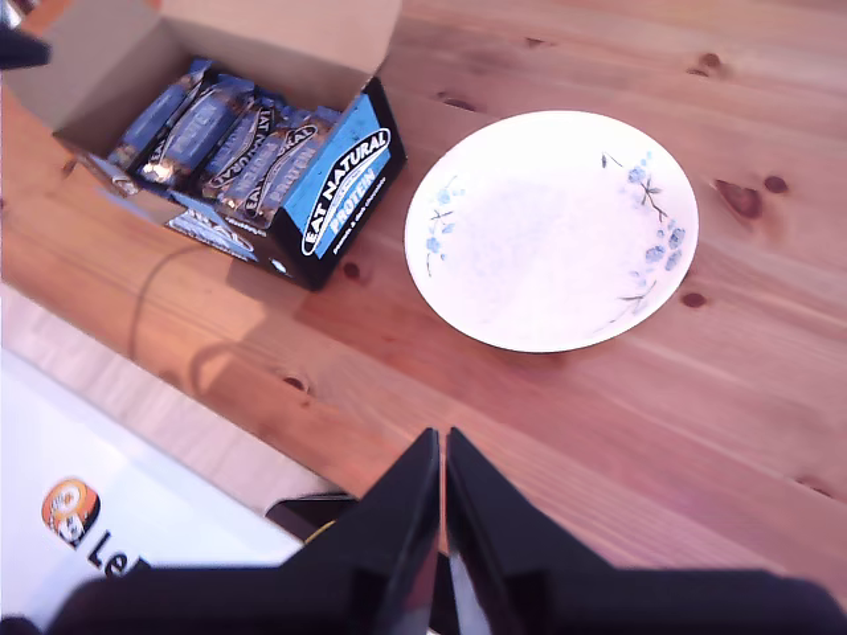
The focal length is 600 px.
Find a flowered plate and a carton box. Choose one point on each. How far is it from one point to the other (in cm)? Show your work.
Flowered plate: at (551, 228), depth ≈ 43.5 cm
Carton box: at (315, 52), depth ≈ 44.6 cm
Gap across the image ≈ 21.7 cm
Depth gap = 44.6 - 43.5 = 1.1 cm
Total distance = sqrt(gap across the image^2 + depth gap^2) = sqrt(21.7^2 + 1.1^2) = 21.7 cm
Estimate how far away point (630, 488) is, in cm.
35.4
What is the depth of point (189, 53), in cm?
55.0
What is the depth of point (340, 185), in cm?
42.8
